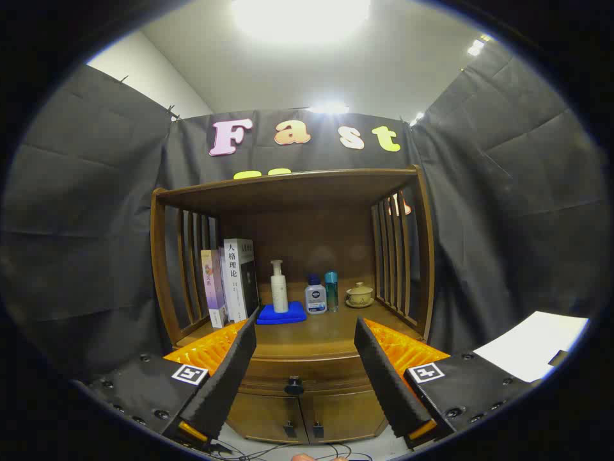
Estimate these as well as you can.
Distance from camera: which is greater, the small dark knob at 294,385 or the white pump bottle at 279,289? The more distant is the white pump bottle.
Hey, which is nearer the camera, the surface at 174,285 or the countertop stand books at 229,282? Closer: the countertop stand books at 229,282
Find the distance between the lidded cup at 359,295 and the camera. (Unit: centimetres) It's 57.3 cm away.
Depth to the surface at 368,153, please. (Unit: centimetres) Roughly 135.3 cm.
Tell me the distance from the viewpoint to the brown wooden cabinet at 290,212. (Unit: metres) About 0.703 m.
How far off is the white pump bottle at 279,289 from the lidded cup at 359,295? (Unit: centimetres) approx 23.3 cm
